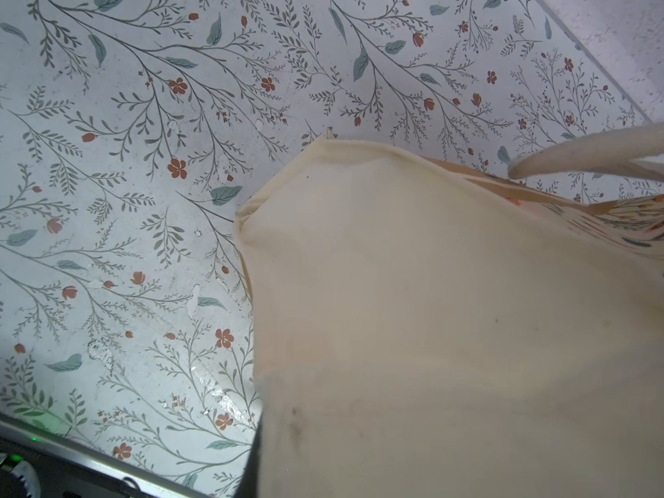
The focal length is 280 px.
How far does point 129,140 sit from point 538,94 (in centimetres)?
52.5

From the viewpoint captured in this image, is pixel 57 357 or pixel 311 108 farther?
pixel 311 108

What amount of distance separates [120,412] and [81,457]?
46 millimetres

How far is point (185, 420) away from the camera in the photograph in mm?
253

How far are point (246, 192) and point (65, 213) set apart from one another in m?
0.162

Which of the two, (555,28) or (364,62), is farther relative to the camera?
(555,28)

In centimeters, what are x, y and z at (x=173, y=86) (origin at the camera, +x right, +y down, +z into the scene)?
(-15.5, -14.9, 25.2)

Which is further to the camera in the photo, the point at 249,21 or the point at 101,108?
the point at 249,21

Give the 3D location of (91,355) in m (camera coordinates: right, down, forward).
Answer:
(-0.216, 0.091, 0.223)

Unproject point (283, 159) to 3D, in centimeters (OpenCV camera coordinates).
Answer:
(-5.4, -9.0, 29.3)

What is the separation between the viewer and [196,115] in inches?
10.23

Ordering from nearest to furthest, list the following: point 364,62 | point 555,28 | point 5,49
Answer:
1. point 5,49
2. point 364,62
3. point 555,28

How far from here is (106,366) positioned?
0.227 metres

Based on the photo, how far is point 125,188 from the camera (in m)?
0.235

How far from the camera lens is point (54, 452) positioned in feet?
0.692

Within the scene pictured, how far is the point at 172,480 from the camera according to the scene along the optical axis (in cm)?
24.8

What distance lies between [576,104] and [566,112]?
2.4cm

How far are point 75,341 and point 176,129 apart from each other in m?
0.205

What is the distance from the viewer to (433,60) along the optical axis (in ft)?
1.208

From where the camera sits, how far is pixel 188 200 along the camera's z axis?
256mm

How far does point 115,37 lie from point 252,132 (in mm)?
147

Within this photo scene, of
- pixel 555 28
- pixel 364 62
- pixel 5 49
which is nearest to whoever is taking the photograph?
pixel 5 49

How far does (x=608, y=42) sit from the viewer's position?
489mm
